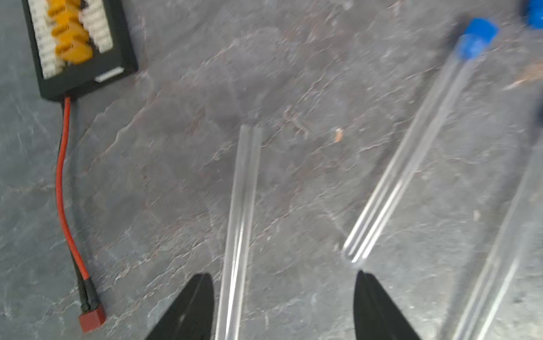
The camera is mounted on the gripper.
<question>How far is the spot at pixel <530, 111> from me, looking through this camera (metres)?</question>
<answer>0.173 m</answer>
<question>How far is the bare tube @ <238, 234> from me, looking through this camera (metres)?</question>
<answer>0.207 m</answer>
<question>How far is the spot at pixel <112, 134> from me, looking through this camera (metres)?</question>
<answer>0.223 m</answer>
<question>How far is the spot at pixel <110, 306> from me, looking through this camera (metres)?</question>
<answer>0.224 m</answer>
